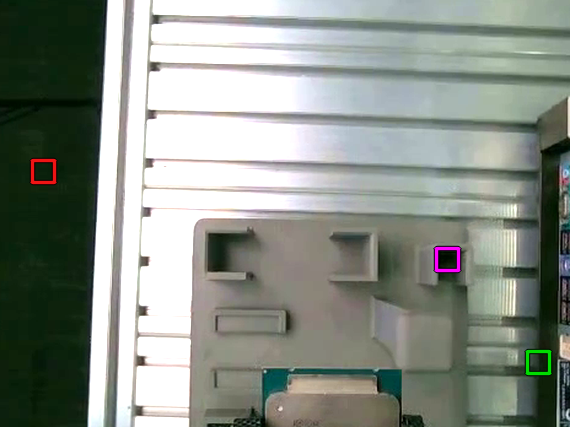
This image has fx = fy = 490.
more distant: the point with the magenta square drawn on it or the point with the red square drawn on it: the point with the red square drawn on it
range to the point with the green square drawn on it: 14.3 in
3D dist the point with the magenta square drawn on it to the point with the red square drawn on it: 45.9 in
